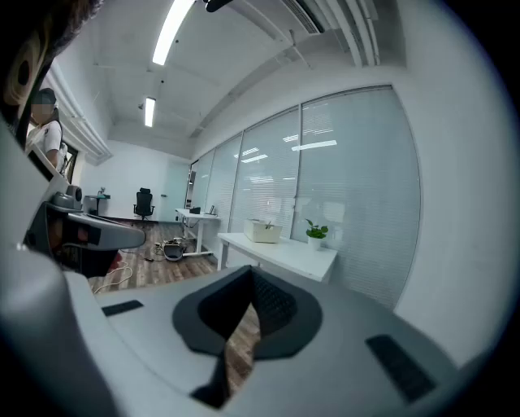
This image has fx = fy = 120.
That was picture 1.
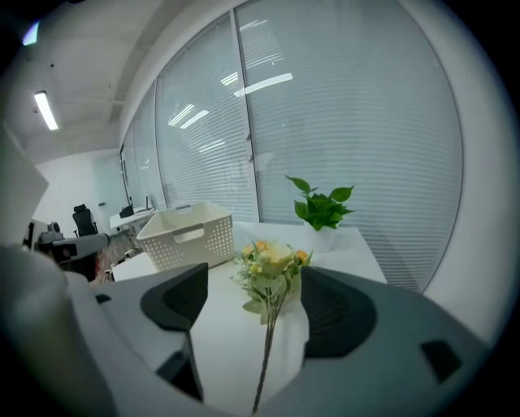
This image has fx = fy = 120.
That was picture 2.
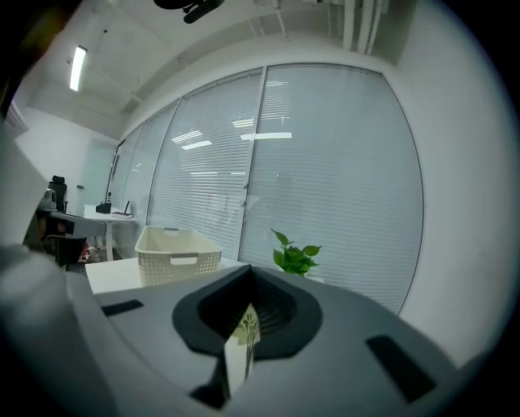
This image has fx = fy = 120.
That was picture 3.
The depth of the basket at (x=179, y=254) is 0.9 feet.
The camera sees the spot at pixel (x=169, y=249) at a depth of 1.7 feet.
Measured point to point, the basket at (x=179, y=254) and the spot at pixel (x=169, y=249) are 1.2 feet apart.
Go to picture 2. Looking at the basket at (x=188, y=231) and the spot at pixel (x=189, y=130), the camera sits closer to the basket at (x=188, y=231).
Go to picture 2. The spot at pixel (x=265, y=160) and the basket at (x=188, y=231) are 1.5 feet apart.
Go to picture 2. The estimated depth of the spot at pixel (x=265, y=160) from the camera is 1.8 feet.
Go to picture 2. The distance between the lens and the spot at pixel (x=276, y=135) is 1.6 feet.
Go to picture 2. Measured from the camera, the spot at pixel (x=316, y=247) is 1.1 feet away.
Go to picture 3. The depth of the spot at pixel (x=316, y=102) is 2.0 feet.
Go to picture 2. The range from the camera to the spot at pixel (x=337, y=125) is 1.2 feet.
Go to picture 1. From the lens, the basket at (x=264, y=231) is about 2.9 feet away.
